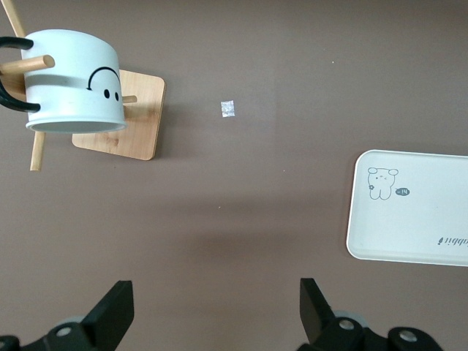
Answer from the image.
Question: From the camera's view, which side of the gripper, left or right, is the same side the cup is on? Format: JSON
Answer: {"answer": "left"}

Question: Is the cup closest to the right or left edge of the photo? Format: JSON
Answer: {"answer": "left"}

